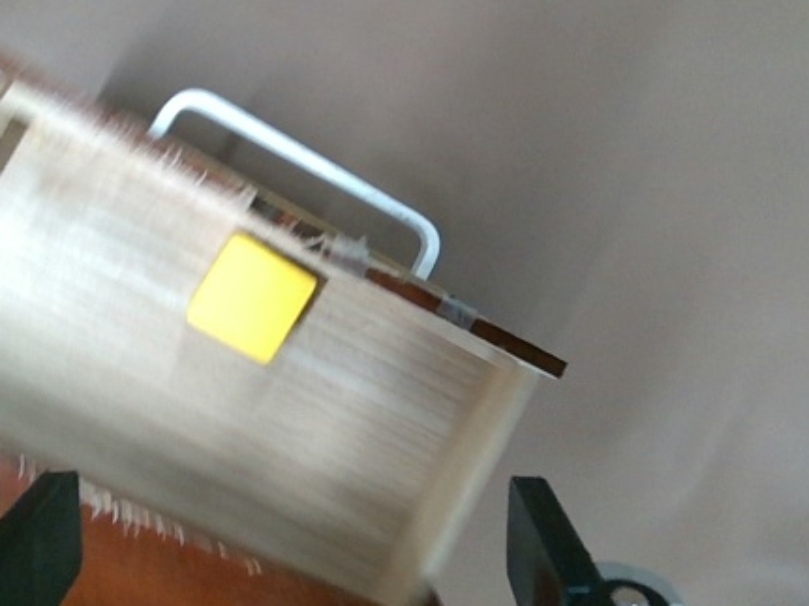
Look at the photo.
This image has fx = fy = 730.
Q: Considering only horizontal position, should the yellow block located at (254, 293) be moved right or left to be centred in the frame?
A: Right.
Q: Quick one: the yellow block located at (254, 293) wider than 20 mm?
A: Yes.
